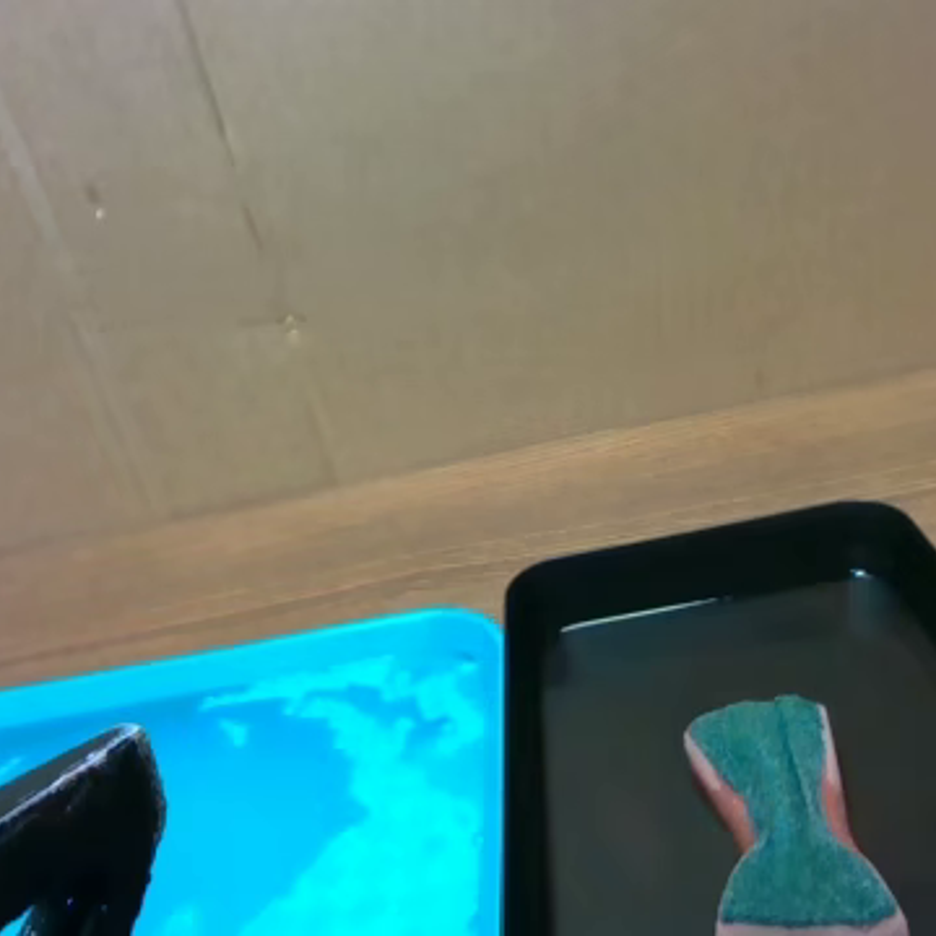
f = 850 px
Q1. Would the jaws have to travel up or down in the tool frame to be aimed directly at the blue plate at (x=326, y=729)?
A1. down

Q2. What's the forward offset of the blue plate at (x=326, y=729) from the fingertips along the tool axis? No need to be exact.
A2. 23 cm

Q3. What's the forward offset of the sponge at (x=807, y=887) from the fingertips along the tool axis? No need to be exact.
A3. 10 cm

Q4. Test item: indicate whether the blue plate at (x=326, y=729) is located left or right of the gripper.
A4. left

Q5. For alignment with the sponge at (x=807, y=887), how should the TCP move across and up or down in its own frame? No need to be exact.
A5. right 7 cm, down 14 cm

